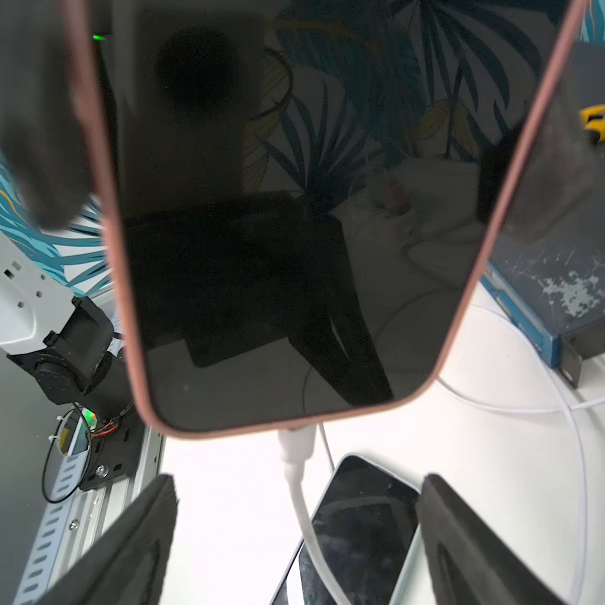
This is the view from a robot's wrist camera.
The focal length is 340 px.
- How would the gripper need to translate, in its own coordinates, for its tips to touch the phone at <365, 518>? Use cm. Just the number. Positive means right and up and forward.
= [+5.1, -16.0, +9.5]
